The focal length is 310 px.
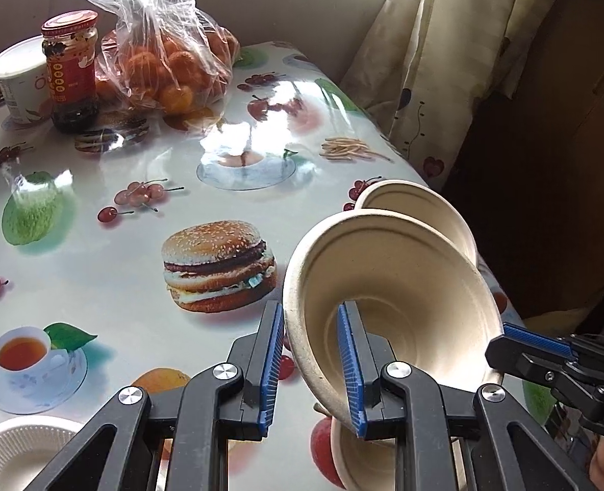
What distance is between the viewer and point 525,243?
795 millimetres

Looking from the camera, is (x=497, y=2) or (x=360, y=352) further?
(x=497, y=2)

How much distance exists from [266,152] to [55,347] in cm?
29.0

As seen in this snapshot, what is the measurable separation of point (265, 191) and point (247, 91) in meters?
0.202

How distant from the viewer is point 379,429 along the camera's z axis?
6.7 centimetres

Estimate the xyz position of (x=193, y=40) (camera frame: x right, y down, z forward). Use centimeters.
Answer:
(-13.5, -24.9, 30.8)

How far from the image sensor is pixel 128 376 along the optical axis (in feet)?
0.588

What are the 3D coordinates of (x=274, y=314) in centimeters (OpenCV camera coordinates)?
(-1.0, 2.5, 11.1)

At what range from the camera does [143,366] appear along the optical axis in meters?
0.187

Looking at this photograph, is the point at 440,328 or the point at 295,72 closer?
the point at 440,328

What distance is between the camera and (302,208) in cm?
31.3

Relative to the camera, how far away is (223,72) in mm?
354

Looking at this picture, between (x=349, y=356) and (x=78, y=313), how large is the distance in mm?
208

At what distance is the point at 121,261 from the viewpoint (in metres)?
0.223

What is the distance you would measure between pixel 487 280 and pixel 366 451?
24.1 cm

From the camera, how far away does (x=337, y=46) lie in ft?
2.039

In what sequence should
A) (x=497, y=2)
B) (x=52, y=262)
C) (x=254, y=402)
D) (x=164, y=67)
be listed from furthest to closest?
(x=497, y=2), (x=164, y=67), (x=52, y=262), (x=254, y=402)

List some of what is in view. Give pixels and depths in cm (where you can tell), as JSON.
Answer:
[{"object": "white tub", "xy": [16, 78]}, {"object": "beige paper bowl", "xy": [411, 297], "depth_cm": 18.5}, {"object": "red-lidded jar", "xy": [70, 68], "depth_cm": 21.6}, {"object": "curtain", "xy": [452, 16], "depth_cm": 37.4}, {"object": "table", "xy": [104, 275], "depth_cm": 21.1}]
